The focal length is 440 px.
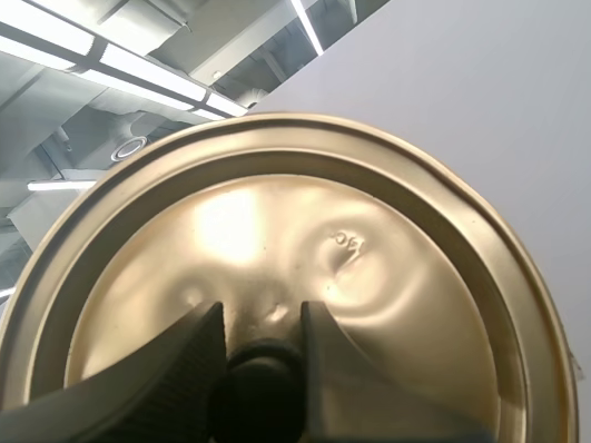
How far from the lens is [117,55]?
92.0cm

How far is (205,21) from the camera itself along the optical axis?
1340 mm

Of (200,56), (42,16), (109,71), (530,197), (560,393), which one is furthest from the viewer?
(200,56)

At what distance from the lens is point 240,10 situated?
1.372m

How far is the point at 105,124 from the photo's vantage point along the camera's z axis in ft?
3.812

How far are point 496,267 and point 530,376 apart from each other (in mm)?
33

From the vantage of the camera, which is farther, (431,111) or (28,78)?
(28,78)

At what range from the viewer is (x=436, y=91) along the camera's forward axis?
0.285 meters

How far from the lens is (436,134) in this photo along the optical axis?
282 mm

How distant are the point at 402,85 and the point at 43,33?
0.735 metres

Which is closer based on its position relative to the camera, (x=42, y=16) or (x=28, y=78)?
(x=42, y=16)

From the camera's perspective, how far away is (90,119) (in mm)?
1169

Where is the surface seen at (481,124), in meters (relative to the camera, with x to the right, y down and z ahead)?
(0.122, -0.064, 0.277)

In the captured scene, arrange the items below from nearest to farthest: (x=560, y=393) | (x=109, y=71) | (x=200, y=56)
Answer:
(x=560, y=393) < (x=109, y=71) < (x=200, y=56)

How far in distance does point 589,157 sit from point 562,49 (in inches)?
2.90

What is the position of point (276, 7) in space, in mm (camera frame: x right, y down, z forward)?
(-63, -719, 1433)

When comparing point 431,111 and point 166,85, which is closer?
point 431,111

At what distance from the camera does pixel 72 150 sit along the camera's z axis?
1.170 meters

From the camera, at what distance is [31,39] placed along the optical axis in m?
0.744

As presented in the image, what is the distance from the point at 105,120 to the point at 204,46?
0.447 m

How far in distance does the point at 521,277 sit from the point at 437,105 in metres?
0.184

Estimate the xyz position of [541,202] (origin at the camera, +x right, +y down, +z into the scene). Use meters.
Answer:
(0.154, -0.012, 0.263)
